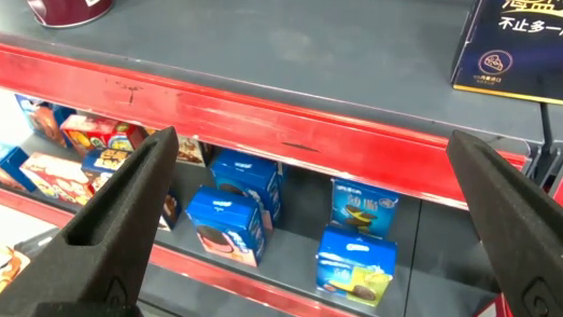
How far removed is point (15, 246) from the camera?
1.026 metres

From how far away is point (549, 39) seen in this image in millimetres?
181

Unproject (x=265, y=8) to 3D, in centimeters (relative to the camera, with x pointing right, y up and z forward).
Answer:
(-1.3, 12.5, 29.3)

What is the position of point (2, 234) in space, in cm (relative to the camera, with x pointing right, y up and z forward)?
(-75.6, -20.6, 98.8)

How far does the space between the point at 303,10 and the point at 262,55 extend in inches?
2.69

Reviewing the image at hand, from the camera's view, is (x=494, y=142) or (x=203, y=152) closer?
(x=494, y=142)

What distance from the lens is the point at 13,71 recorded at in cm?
29.0

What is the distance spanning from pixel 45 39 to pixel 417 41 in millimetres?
281

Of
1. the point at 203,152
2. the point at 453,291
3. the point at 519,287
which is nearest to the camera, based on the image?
the point at 519,287

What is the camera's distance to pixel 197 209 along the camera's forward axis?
48.4 cm

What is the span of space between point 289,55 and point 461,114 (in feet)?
0.389

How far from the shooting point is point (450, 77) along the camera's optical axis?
22.5 centimetres

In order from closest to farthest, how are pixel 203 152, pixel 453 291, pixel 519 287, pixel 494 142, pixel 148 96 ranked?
pixel 519 287 → pixel 494 142 → pixel 148 96 → pixel 453 291 → pixel 203 152

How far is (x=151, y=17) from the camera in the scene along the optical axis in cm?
29.5

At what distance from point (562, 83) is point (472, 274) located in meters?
0.421

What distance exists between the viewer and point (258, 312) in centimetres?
66.1

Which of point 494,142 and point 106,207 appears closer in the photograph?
point 106,207

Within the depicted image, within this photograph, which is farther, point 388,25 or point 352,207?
point 352,207

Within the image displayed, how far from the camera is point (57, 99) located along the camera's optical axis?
0.948 feet

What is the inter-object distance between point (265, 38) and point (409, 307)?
44.1 centimetres

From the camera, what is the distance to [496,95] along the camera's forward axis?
0.212 metres

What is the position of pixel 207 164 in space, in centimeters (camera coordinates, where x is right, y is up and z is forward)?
(-14.0, -1.1, 67.8)

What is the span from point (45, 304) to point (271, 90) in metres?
0.182
